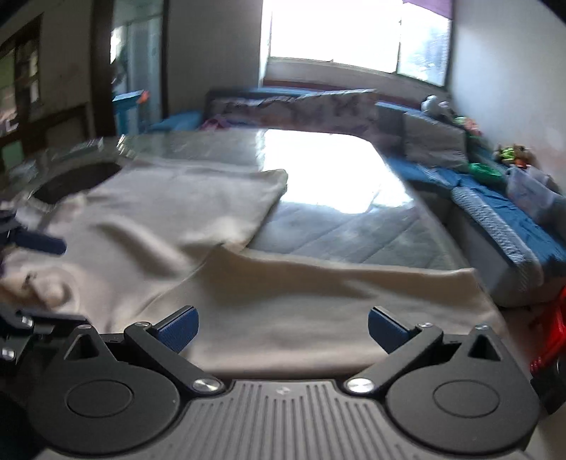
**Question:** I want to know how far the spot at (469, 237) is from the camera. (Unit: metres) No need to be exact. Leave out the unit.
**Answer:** 1.25

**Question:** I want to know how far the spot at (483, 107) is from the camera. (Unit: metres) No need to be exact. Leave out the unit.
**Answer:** 1.69

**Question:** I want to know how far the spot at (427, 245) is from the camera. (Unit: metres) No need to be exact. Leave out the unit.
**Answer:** 0.26

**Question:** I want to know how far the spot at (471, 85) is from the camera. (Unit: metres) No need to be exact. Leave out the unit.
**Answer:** 1.79

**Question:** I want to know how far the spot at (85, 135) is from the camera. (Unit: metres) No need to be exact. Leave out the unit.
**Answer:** 1.86

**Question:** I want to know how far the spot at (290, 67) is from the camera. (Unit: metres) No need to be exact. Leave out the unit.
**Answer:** 2.16

